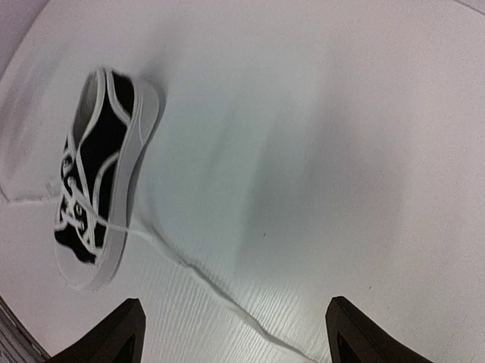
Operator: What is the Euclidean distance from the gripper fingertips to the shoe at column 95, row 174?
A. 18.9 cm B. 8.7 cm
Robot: A
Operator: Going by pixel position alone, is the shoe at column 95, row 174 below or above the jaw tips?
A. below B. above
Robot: B
